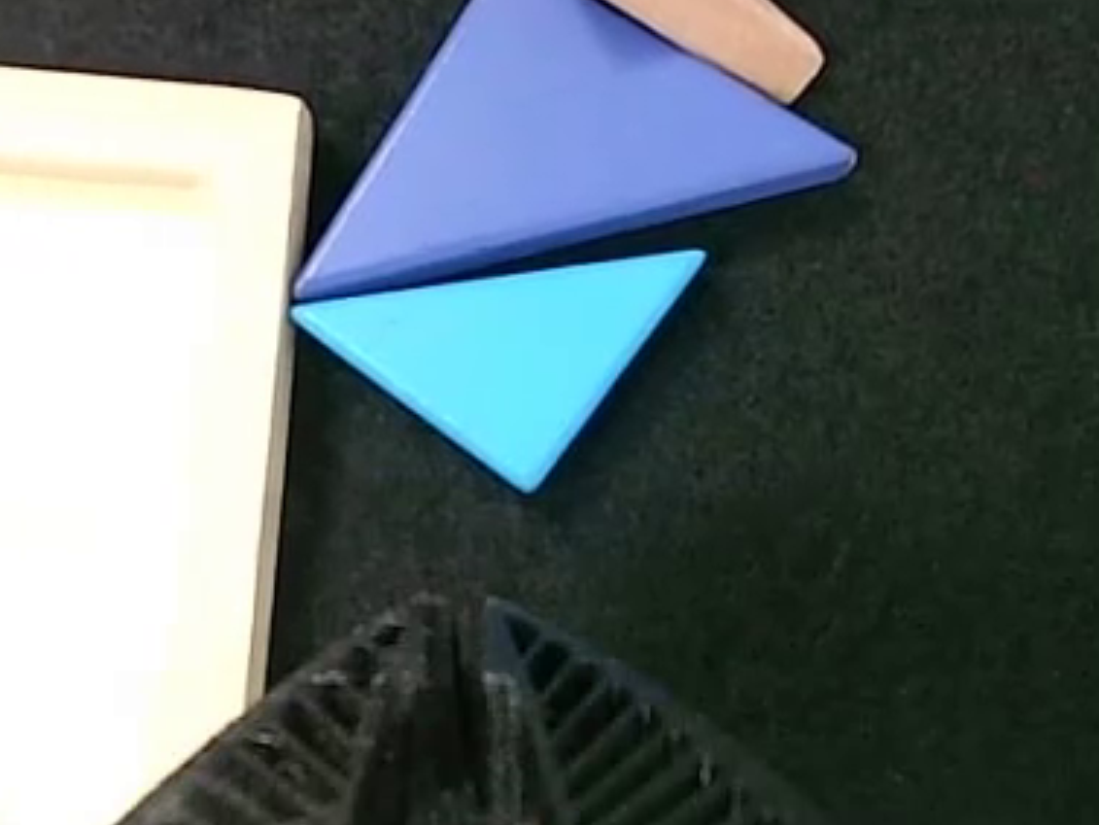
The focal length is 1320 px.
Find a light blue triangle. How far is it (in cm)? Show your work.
Pixel: (514, 354)
Edges: (497, 278), (527, 492)
Apparent size = √((527 − 497)² + (492 − 278)²) = 216 px
True size ≈ 2.5 cm
Distance from the camera = focal length × true size / apparent size = 1320 × 2.5 / 216 = 15.3 cm
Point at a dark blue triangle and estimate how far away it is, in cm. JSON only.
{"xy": [555, 135], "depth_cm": 15.7}
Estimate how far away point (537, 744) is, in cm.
11.4
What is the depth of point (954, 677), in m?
0.16
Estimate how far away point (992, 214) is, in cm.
16.5
